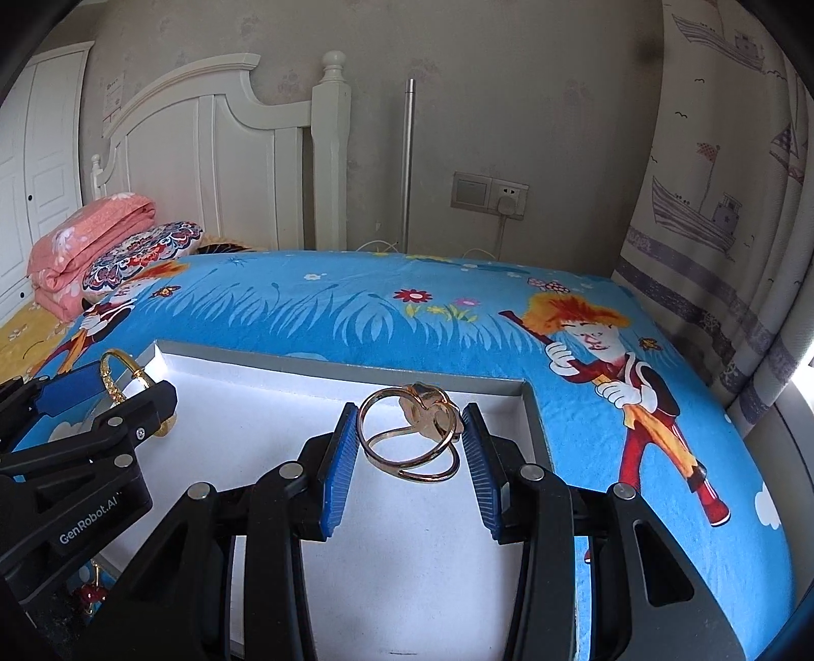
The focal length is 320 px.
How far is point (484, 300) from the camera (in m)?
0.34
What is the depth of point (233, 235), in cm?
81.4
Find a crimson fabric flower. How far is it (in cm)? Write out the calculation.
Position in the image: (408, 295)
Edge pixels: (393, 295), (431, 295)
Apparent size = 431 - 393 = 38 px
True size ≈ 4.2 cm
Depth = focal length × true size / apparent size = 320 × 4.2 / 38 = 35.4 cm
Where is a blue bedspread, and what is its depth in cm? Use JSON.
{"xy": [360, 308], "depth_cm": 31.0}
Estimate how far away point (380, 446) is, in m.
0.18
